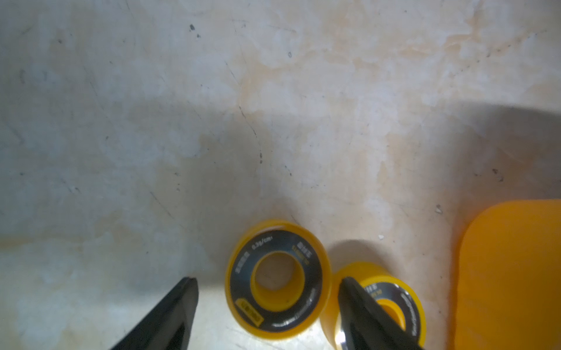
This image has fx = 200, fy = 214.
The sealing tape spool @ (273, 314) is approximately 6 cm in width.
